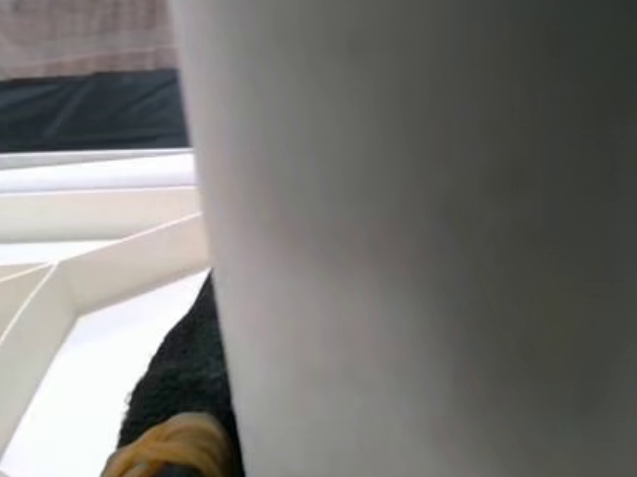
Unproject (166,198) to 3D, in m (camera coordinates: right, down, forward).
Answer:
(-0.088, -0.024, 0.368)

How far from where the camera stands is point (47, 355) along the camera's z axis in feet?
0.910

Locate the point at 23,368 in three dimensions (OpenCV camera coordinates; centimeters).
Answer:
(-11.9, 5.2, 26.6)

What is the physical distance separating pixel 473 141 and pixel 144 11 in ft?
3.562

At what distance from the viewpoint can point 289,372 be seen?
71 mm

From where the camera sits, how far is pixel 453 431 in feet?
0.217

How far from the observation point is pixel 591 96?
0.048 meters

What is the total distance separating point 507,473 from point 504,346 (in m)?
0.017

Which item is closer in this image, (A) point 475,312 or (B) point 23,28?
(A) point 475,312

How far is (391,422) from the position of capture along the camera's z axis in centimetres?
6.7

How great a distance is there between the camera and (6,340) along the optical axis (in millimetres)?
266

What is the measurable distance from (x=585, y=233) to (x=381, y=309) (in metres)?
0.021

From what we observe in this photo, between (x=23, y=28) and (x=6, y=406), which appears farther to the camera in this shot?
(x=23, y=28)

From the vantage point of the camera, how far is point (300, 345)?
2.68 inches

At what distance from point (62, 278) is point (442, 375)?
0.895 ft

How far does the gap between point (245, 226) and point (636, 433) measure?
4.6 cm

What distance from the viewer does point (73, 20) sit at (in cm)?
102.7

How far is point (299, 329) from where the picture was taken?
0.067 m

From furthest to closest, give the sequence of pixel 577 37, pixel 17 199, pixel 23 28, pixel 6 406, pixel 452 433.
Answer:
pixel 23 28 → pixel 17 199 → pixel 6 406 → pixel 452 433 → pixel 577 37

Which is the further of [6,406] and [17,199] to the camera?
[17,199]

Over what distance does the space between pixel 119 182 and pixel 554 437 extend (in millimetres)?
351

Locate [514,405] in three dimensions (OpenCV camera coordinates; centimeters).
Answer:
(2.0, 1.7, 6.3)

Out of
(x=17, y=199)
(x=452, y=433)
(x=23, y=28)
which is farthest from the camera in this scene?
(x=23, y=28)
